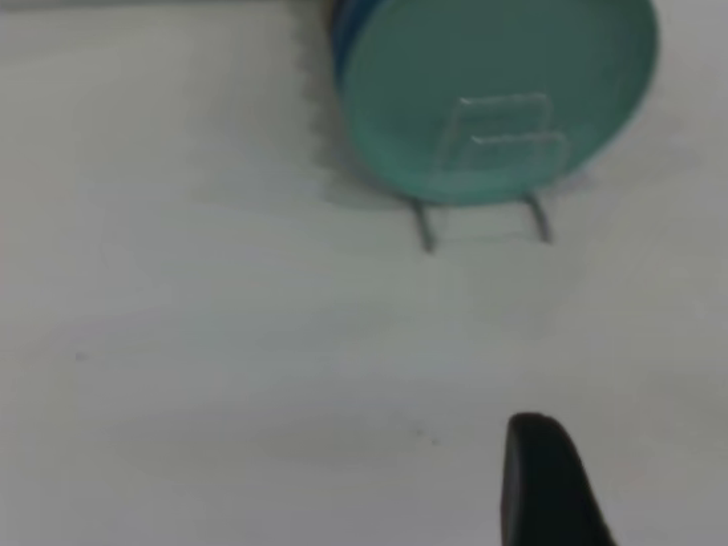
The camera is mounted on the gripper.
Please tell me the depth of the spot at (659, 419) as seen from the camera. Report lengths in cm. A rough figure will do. 47 cm
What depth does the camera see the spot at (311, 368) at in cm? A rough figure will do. 50 cm
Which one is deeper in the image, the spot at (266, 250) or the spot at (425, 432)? the spot at (266, 250)
